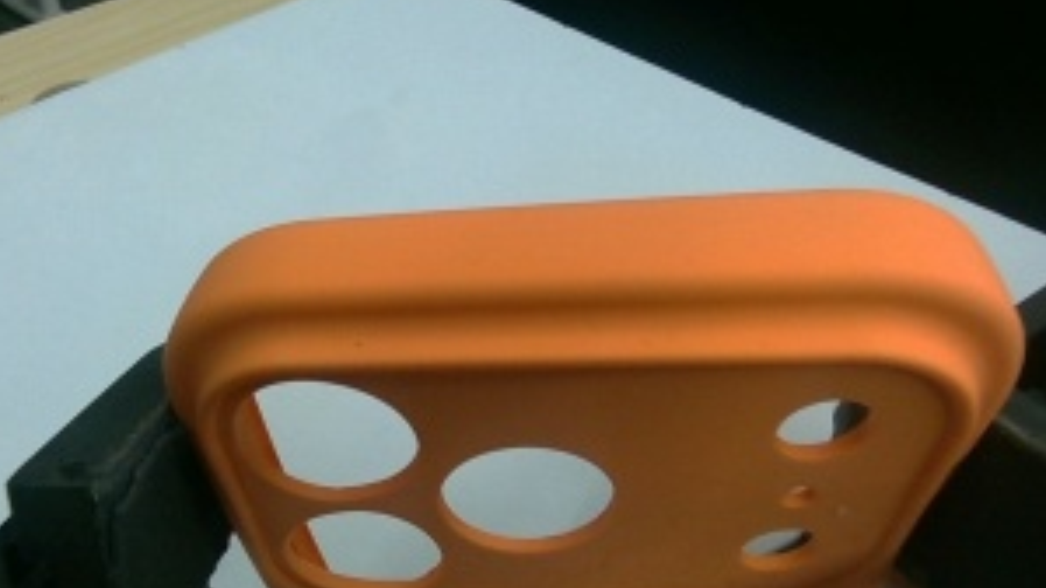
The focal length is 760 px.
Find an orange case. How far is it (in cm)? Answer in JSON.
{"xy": [617, 330], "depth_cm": 6.0}
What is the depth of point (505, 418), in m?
0.067
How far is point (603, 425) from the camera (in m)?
0.067
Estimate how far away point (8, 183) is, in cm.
30.1
